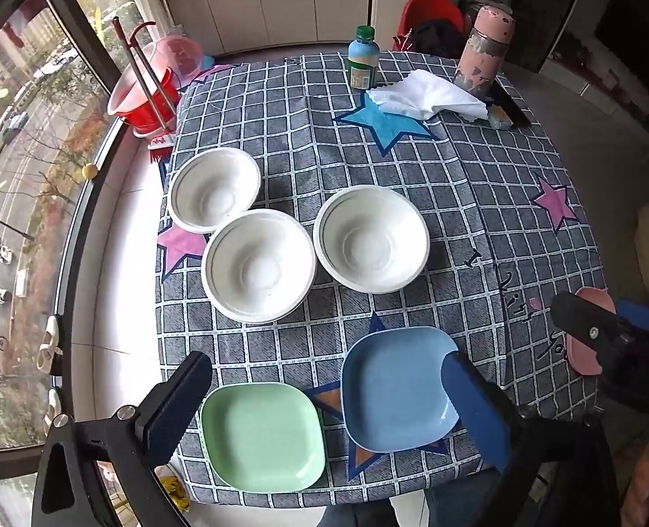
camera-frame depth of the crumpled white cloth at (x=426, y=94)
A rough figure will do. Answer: 16 inches
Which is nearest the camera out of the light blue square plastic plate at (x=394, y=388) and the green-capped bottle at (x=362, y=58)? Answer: the light blue square plastic plate
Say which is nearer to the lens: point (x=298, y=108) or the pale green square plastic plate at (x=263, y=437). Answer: the pale green square plastic plate at (x=263, y=437)
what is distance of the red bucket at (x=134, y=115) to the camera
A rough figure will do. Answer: 37 inches
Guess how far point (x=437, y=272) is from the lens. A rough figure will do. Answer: 13 inches
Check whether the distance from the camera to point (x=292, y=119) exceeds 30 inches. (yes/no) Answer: no
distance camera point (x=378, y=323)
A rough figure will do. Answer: 13 inches
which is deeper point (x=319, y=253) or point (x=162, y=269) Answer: point (x=162, y=269)
